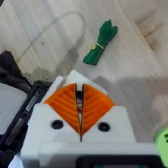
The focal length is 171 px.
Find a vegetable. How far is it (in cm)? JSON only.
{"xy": [101, 42], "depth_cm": 35.3}
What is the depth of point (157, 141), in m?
0.33
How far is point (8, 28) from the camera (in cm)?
43.7
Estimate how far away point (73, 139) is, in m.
0.12
